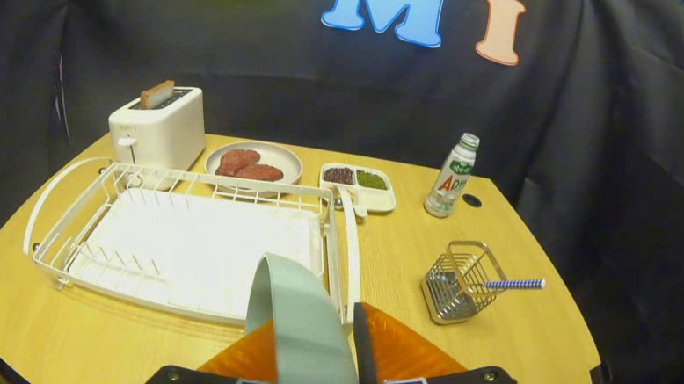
> does the dish rack at x=180, y=246 sit further than 60 cm away from the lens
nope
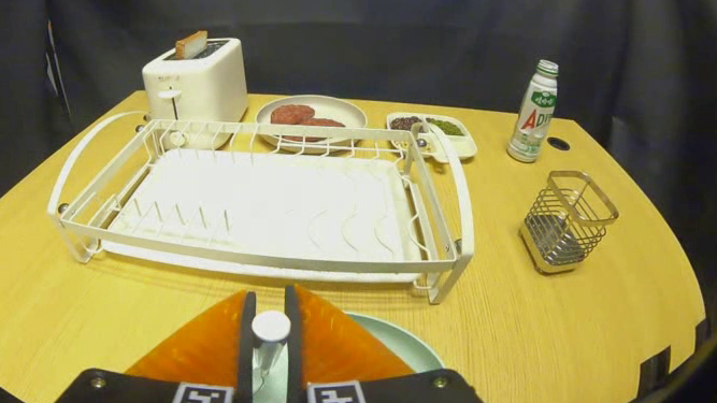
> does the white dish rack at x=268, y=205 sit further than 20 cm away from the lens
yep
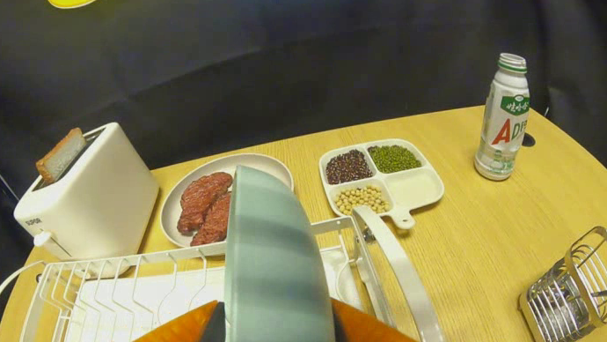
> does the white toaster at x=93, y=197 sit further than 40 cm away from the lens
nope
